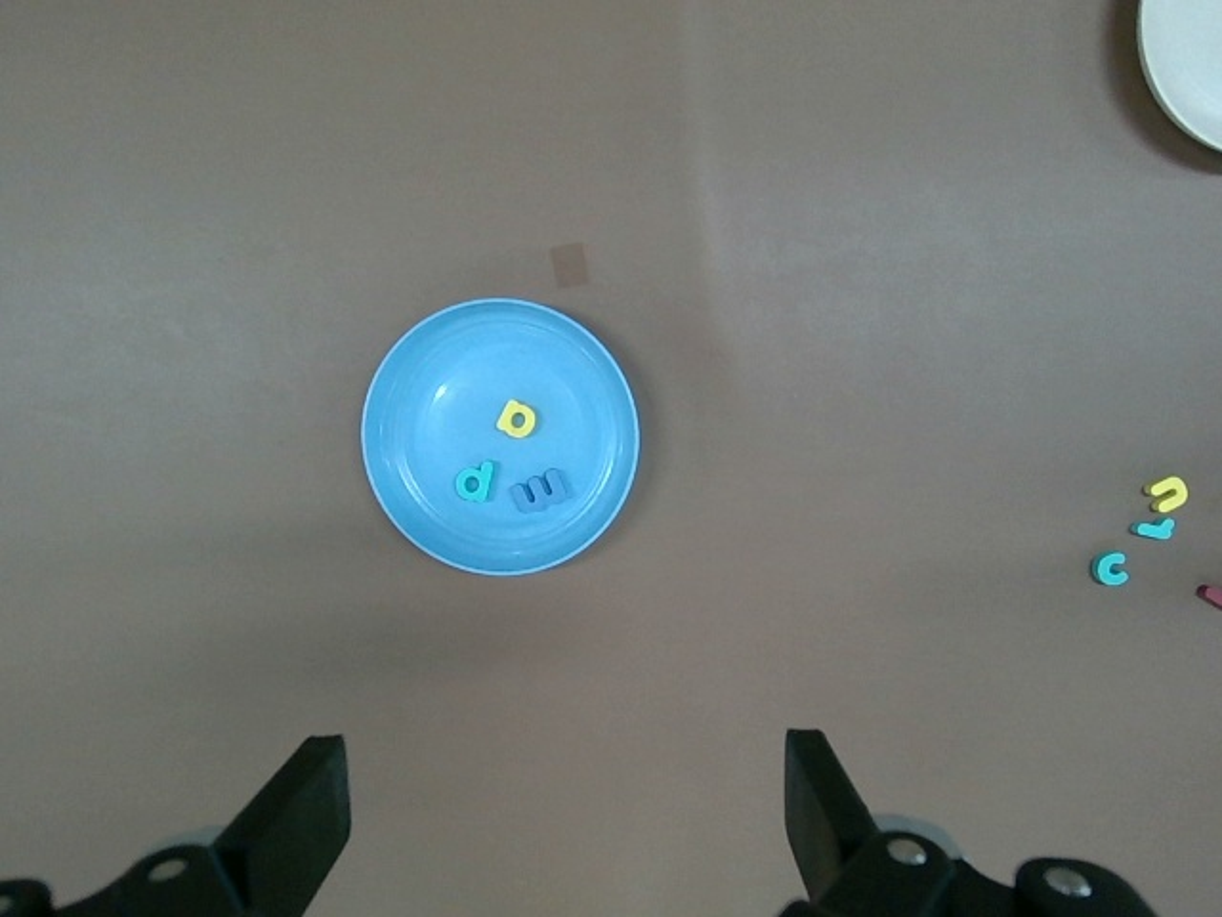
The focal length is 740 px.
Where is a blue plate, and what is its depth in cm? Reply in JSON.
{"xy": [426, 402], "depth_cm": 54.4}
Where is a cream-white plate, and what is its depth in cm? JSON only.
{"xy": [1192, 67], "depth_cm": 50.7}
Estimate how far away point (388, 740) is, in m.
0.581
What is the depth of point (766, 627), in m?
0.566
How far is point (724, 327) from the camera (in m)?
0.539
